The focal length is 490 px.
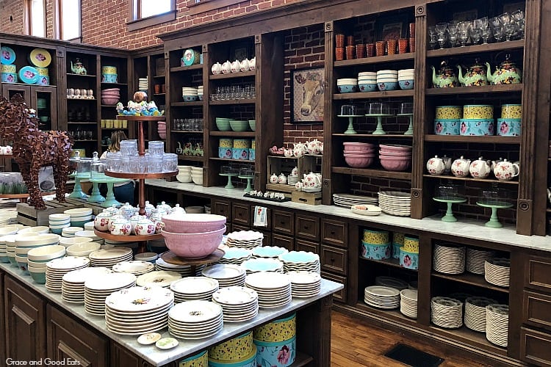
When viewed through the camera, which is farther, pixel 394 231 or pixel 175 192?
pixel 175 192

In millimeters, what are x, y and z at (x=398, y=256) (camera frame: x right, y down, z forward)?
(1011, 600, 4035)

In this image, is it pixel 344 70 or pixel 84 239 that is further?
pixel 344 70

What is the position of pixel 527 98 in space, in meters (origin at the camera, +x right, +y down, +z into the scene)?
(1.65, -0.55, 3.21)

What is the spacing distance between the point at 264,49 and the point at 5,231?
3.03 m

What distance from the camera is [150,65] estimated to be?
22.7 ft

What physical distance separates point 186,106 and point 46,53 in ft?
7.31

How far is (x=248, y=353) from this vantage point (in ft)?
6.67

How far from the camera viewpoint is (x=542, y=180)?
3.21 meters

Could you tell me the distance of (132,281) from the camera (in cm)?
216

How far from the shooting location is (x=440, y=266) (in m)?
3.56

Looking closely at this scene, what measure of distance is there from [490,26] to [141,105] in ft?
8.15

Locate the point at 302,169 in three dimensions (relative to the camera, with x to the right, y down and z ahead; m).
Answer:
(0.26, -0.13, 4.82)

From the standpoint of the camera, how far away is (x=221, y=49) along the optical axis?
5.72m

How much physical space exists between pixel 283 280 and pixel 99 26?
7.47 metres

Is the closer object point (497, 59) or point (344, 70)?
point (497, 59)

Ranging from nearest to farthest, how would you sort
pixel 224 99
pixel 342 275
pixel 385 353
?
pixel 385 353, pixel 342 275, pixel 224 99

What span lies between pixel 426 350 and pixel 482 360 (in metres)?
0.37

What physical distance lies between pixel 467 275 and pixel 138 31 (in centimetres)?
601

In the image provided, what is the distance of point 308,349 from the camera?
7.61 feet

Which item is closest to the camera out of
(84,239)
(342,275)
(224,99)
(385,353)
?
(84,239)

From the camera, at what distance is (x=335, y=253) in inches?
164

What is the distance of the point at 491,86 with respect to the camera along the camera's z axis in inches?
134
